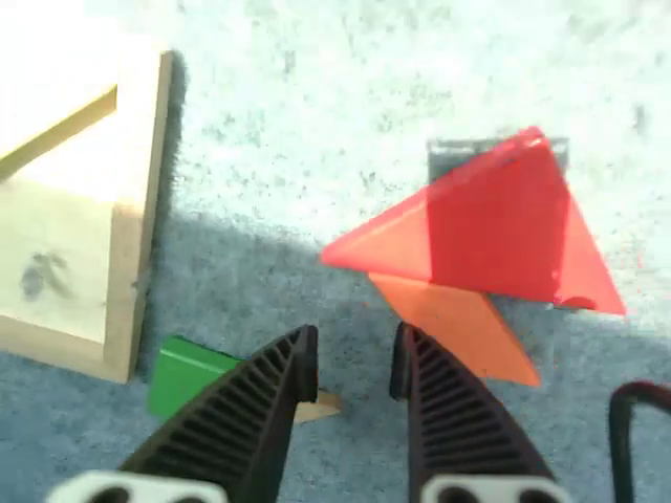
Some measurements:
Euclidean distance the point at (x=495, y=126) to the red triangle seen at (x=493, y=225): 2.7 centimetres
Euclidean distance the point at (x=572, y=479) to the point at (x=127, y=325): 19.6 centimetres
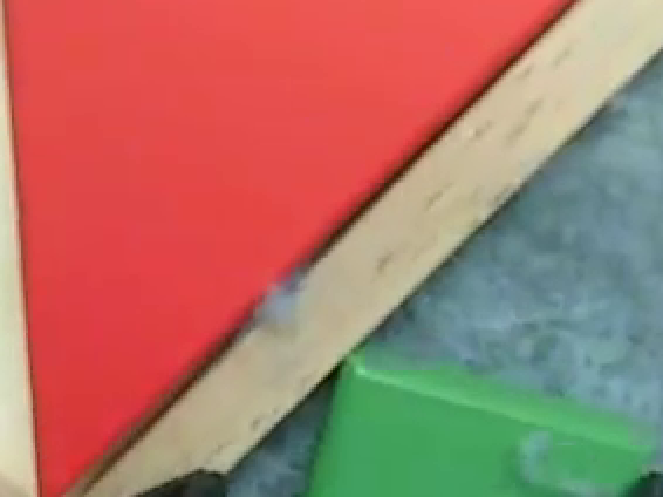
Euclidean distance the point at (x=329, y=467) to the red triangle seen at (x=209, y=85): 4.2 centimetres
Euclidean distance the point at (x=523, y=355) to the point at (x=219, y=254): 3.7 centimetres
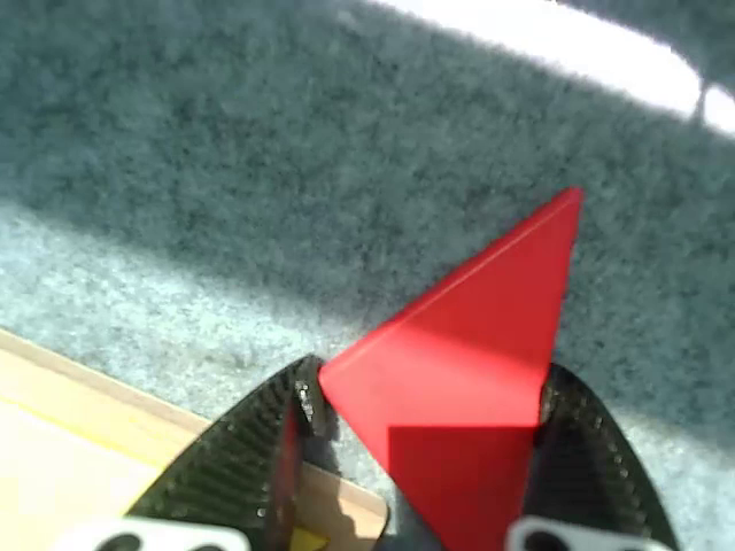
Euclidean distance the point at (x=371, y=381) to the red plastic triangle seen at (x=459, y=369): 1.8 centimetres
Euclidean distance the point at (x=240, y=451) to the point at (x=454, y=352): 4.5 centimetres
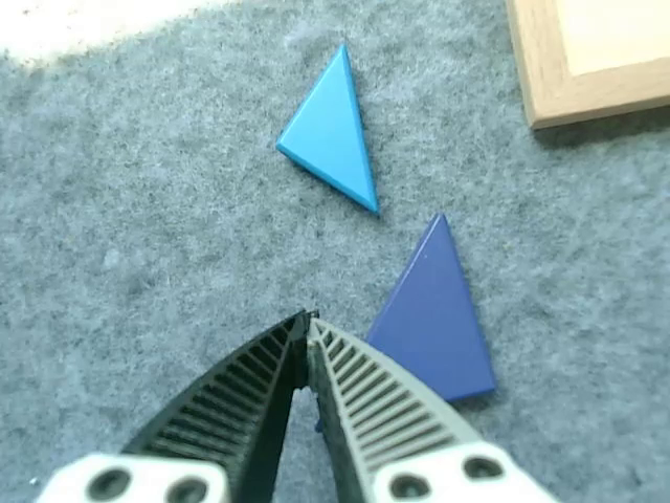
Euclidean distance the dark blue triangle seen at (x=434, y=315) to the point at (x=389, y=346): 1.4 centimetres
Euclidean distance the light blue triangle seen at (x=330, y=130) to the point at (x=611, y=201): 7.5 centimetres
